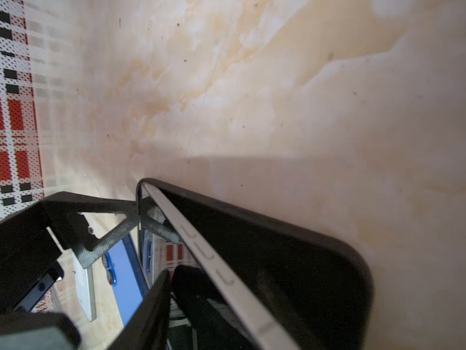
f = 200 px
[request] Give the depth of the case near <292, 257> relative to the camera. Answer in a sentence.
[reply] That's 0.08 m.
[request] What's the sideways correction so the jaws line up with the case near <292, 257>? Tell me briefly.
[reply] Probably 0.03 m right.
